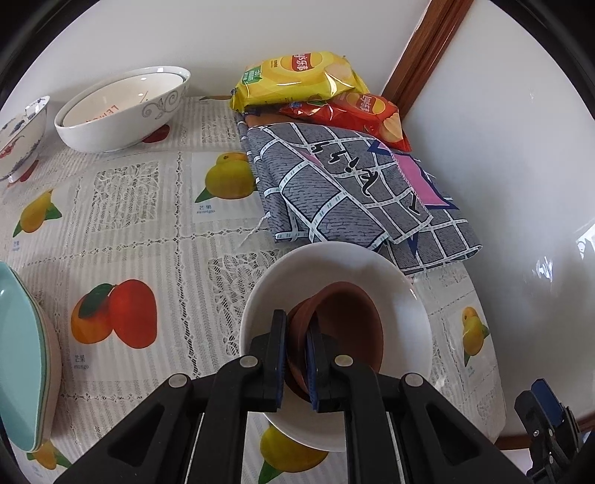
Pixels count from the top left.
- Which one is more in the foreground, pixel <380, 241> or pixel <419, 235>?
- Pixel <380, 241>.
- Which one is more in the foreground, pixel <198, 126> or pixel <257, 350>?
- Pixel <257, 350>.
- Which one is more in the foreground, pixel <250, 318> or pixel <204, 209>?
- Pixel <250, 318>.
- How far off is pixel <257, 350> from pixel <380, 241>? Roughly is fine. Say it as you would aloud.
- Ninety-six millimetres.
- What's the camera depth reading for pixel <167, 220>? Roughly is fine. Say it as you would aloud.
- One hundred seventy-seven millimetres.
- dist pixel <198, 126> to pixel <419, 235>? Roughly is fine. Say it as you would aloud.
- Three hundred nine millimetres.
